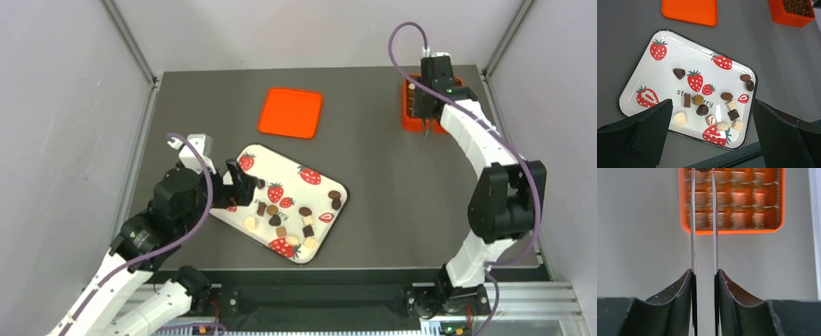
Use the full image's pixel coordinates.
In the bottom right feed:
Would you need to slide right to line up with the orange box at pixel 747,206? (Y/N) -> Y.
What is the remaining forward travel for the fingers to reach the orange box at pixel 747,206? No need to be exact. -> 18 cm forward.
